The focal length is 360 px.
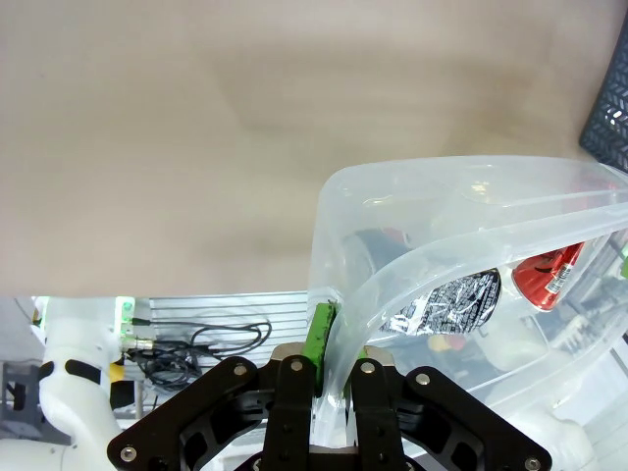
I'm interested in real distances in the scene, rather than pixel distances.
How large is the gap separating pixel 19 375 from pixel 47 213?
2549 mm

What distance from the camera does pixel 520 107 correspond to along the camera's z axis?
0.355m

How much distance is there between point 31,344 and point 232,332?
1.862 metres

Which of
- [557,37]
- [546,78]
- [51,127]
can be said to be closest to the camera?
[51,127]

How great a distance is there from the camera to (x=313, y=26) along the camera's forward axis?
0.827 feet

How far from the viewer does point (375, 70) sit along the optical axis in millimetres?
291

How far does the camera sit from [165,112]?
0.267m

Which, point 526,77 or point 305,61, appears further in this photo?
point 526,77

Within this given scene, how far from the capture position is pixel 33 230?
0.294 metres

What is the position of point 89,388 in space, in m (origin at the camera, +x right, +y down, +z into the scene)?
(-0.307, 0.202, 0.390)

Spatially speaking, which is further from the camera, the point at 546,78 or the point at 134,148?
the point at 546,78

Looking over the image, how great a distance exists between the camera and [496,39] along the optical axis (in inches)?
11.42

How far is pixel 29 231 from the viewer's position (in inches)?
11.50

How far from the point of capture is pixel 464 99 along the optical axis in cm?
33.2

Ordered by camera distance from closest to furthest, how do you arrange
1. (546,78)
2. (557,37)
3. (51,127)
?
(51,127), (557,37), (546,78)

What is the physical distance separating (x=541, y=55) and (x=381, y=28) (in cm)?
21.1

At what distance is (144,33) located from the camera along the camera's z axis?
0.218 metres

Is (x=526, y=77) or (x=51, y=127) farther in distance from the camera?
(x=526, y=77)

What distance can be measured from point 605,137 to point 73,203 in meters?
0.661

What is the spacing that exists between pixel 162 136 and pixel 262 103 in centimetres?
9.2

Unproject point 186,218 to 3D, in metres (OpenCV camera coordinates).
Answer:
(-0.128, -0.023, 0.344)

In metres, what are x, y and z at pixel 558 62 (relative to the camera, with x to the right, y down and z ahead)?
(0.298, -0.217, 0.320)

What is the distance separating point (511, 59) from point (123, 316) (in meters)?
0.670
